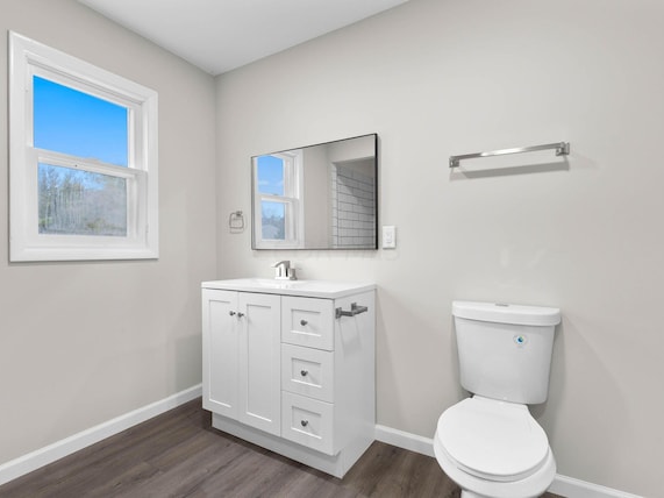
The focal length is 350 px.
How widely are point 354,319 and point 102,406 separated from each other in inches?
61.6

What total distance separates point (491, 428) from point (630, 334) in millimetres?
722

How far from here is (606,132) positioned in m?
1.47

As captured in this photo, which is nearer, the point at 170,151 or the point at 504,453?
the point at 504,453

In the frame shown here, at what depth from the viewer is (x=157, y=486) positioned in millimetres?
1594

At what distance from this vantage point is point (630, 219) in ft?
4.72

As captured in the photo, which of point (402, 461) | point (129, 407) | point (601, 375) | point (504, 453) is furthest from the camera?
point (129, 407)

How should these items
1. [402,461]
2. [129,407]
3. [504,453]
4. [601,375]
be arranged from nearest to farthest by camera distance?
[504,453], [601,375], [402,461], [129,407]

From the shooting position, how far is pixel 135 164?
7.43ft

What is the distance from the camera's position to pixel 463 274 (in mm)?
1765

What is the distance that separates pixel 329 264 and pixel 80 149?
160 centimetres

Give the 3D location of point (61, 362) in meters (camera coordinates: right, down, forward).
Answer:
(-1.44, 0.60, 1.82)

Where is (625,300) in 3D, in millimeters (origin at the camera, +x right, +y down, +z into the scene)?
(1203, 213, 1447)

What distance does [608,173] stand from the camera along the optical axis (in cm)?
147

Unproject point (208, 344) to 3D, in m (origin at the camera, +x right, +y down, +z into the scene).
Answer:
(-0.75, 0.59, 2.11)

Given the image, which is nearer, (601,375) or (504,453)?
(504,453)

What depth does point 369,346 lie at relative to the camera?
1.96 m

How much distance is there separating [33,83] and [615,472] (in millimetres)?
3275

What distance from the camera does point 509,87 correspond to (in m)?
1.66

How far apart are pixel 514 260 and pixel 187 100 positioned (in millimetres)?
2385

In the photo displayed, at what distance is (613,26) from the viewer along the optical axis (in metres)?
1.46

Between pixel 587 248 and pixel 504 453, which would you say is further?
pixel 587 248

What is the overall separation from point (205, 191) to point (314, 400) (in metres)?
1.77
